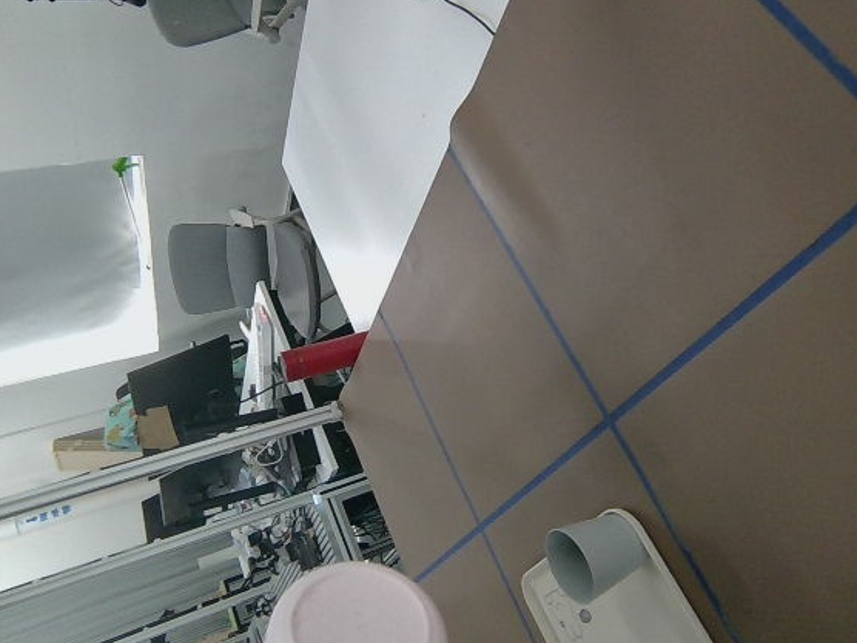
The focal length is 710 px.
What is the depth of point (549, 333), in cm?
81.4
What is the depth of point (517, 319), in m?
0.866
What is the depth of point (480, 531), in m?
1.078
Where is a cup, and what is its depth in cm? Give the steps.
Location: (592, 554)
Opposite edges: (553, 574), (636, 533)
Size in the image = √((636 - 553)² + (574 - 533)²) = 93 px
True size ≈ 9.7 cm
Distance = focal length × true size / size in the image = 710 × 9.7 / 93 = 74.1 cm
